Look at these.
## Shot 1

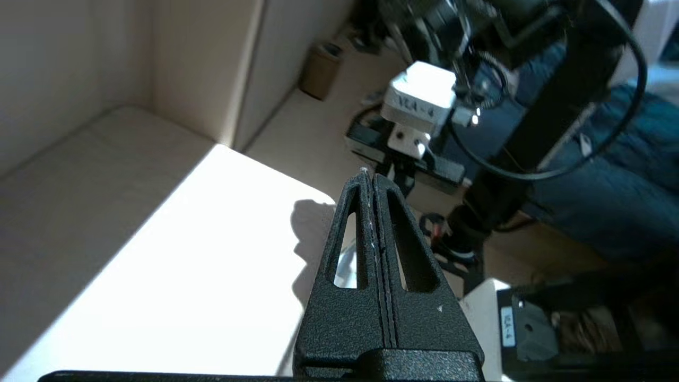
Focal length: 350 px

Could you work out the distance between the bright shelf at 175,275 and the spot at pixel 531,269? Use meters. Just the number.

1.978

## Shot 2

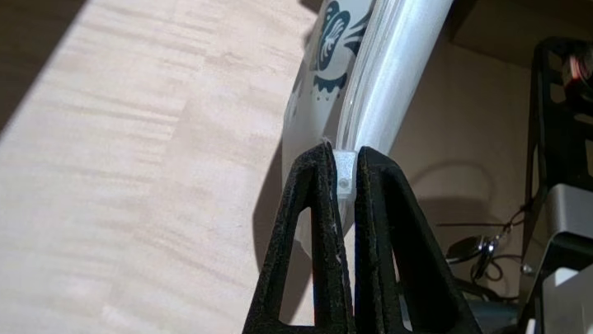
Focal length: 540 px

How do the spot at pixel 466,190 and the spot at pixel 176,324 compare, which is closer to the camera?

spot at pixel 176,324

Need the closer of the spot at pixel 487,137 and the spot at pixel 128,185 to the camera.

spot at pixel 128,185

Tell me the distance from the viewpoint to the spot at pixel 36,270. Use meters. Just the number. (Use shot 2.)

0.243

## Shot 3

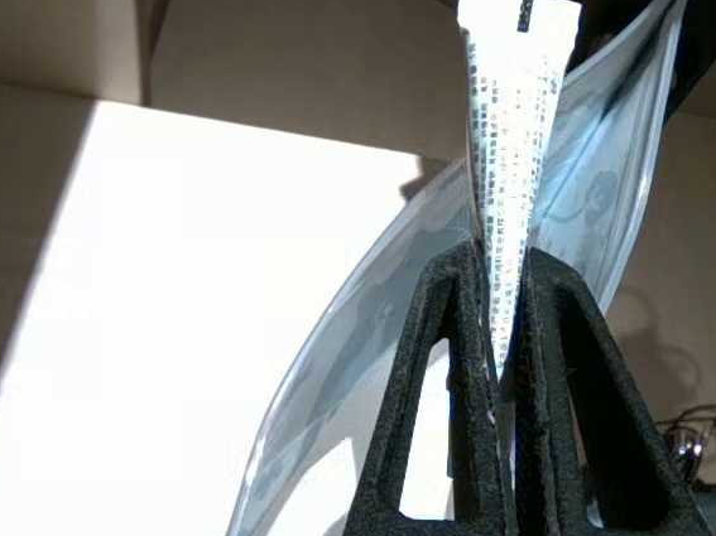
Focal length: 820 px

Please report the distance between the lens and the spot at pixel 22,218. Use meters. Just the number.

0.335

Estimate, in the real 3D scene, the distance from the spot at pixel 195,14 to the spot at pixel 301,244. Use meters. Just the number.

1.316

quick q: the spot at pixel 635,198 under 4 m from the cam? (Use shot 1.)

yes

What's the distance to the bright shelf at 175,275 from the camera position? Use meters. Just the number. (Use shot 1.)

0.371

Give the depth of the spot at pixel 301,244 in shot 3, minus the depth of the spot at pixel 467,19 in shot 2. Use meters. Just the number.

-1.192

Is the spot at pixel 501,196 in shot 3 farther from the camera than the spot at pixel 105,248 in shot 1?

no

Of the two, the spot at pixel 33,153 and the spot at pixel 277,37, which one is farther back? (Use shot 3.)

spot at pixel 277,37

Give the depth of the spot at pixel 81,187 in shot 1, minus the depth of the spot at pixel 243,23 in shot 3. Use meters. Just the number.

-1.180

